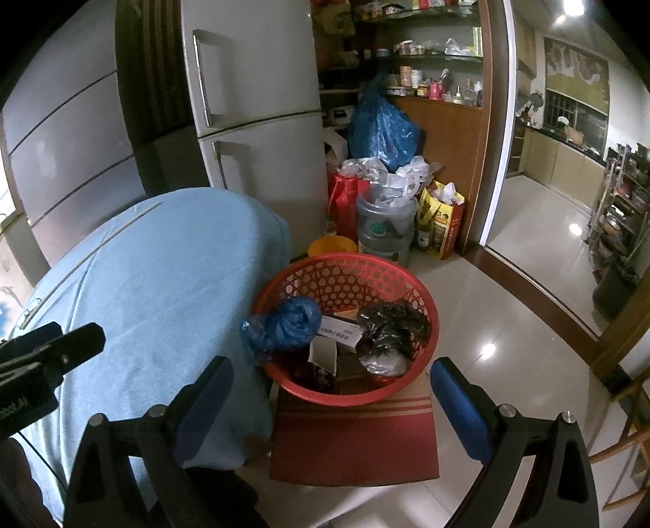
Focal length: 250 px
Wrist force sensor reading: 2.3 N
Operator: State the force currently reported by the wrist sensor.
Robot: 2.3 N
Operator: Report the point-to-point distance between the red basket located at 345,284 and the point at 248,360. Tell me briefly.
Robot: Around 8.7 in.
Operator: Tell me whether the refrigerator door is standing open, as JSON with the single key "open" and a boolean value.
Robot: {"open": false}
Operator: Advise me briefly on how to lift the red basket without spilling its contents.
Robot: Grip opposite rims, keep it level
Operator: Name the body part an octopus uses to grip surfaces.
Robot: An octopus grips surfaces with the suckers on its arms.
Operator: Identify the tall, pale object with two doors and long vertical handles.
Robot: It is a refrigerator.
